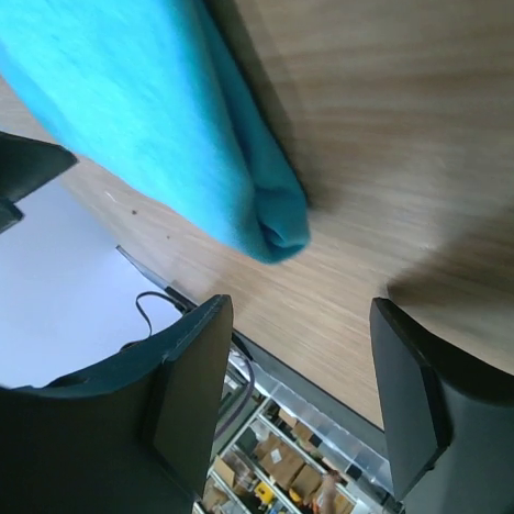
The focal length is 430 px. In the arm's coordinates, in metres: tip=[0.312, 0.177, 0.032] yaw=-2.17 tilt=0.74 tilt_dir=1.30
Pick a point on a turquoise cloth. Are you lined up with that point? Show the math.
Turquoise cloth: at (125, 69)
Going straight down, the gripper lands at: (335, 262)
Gap right in the image ≈ -0.057 m
Gap up in the image ≈ 0.066 m
Image right, in the arm's axes = (cos(yaw), sin(yaw)) = (cos(-2.17), sin(-2.17)) = (-0.564, -0.826)
Image up, in the arm's axes = (-sin(yaw), cos(yaw)) = (0.826, -0.564)
Move = gap right × image right + gap up × image up = -0.057 × (-0.564, -0.826) + 0.066 × (0.826, -0.564) = (0.087, 0.010) m
Goal = tip + move = (0.312, 0.177) + (0.087, 0.010) = (0.399, 0.187) m
Length of the move = √(0.087² + 0.010²) = 0.088 m
Lined up (within 0.02 m)? 0.088 ≥ 0.02, so no
